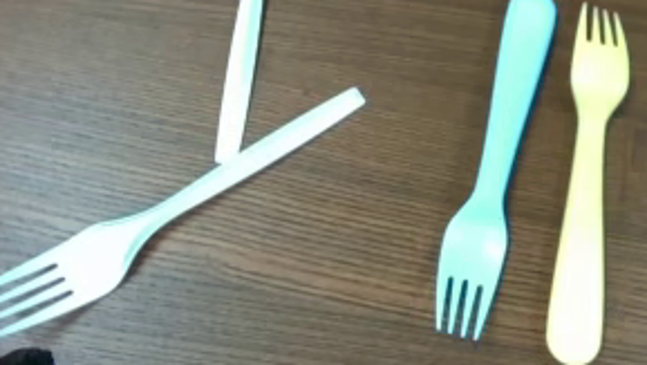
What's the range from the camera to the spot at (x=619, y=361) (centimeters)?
28.1 cm.

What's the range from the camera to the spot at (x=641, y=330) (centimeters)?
28.4 cm.

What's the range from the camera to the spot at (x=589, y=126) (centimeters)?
30.3 cm.

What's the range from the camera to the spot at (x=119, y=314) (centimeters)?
29.5 cm.

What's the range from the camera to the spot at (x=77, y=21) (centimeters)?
32.8 cm.

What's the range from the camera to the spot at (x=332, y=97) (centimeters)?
31.4 cm.

